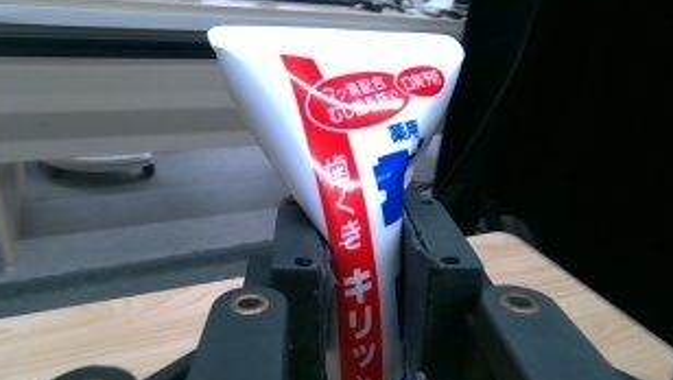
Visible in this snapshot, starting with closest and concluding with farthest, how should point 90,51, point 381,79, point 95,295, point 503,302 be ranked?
point 503,302 < point 381,79 < point 90,51 < point 95,295

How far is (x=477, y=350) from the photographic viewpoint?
7.5cm

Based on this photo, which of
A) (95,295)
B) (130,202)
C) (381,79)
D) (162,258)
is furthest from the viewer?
(130,202)

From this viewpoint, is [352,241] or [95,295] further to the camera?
[95,295]

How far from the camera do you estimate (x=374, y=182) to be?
0.296ft

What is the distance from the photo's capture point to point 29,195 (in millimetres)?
1615

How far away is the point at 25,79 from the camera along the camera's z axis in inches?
44.23

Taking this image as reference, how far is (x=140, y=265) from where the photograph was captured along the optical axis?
1.382 meters

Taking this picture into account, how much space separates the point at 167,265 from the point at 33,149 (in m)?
0.484

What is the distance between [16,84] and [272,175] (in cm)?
105.9

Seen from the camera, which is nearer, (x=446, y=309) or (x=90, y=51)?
(x=446, y=309)

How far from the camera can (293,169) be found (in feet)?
0.295

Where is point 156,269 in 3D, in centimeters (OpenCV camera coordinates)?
(-54.0, 23.9, 137.9)

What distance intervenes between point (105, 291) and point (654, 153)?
1.403 m

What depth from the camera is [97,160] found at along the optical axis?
1717 mm

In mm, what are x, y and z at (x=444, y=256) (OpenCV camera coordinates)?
(18, 11, 80)

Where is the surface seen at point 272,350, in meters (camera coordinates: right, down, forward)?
(-0.008, 0.021, 0.060)

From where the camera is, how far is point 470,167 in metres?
1.445

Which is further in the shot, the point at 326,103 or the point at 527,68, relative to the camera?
the point at 527,68

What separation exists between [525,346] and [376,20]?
1461 millimetres

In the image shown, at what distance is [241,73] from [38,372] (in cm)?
37.0

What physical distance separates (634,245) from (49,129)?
148.8 centimetres

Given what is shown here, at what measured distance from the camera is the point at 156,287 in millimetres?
1310
